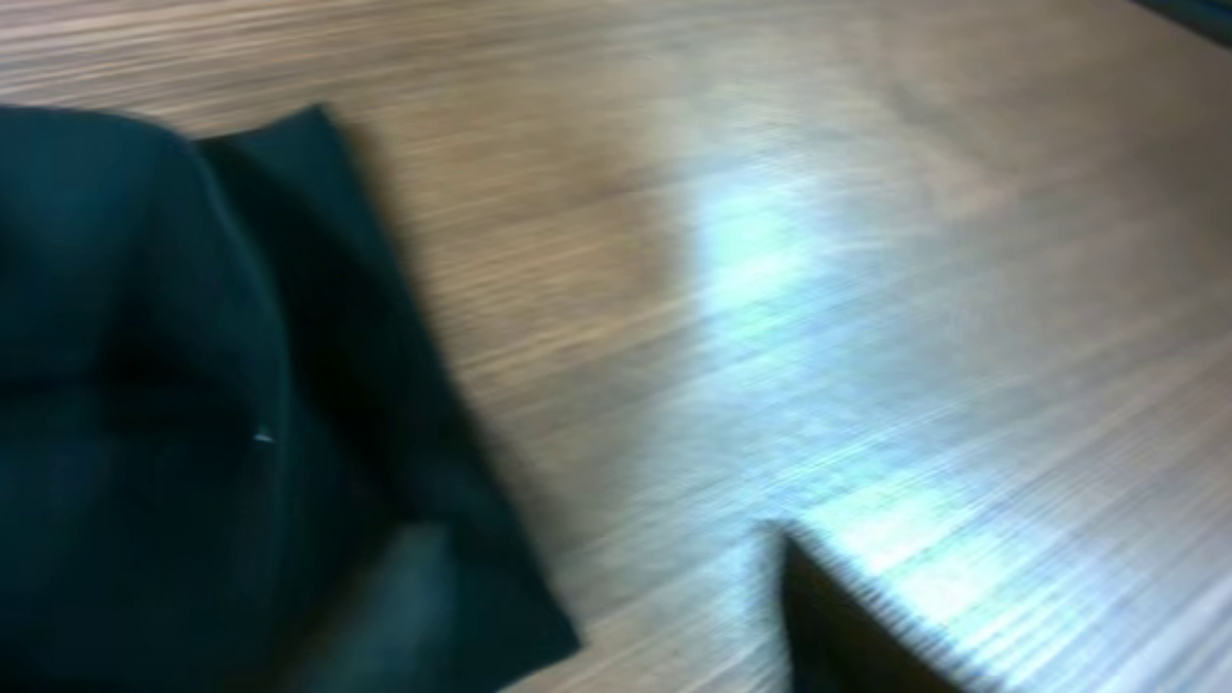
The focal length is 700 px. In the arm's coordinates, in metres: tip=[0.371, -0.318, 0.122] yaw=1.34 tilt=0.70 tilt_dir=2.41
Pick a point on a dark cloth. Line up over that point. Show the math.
Dark cloth: pixel (195, 426)
Spot straight below the gripper: (442, 472)
Gap right in the picture ≈ -0.068 m
Gap up in the picture ≈ 0.014 m
Picture right, in the arm's axes = (cos(yaw), sin(yaw)) = (cos(1.34), sin(1.34)) = (0.229, 0.973)
Picture up, in the arm's axes = (-sin(yaw), cos(yaw)) = (-0.973, 0.229)
Move = gap right · picture right + gap up · picture up = -0.068 · (0.229, 0.973) + 0.014 · (-0.973, 0.229) = (-0.029, -0.063) m
Goal = tip + move = (0.371, -0.318) + (-0.029, -0.063) = (0.342, -0.381) m
Length of the move = √((-0.029)² + (-0.063)²) = 0.069 m
Lined up before the move (within 0.02 m)? 0.069 ≥ 0.02, so no
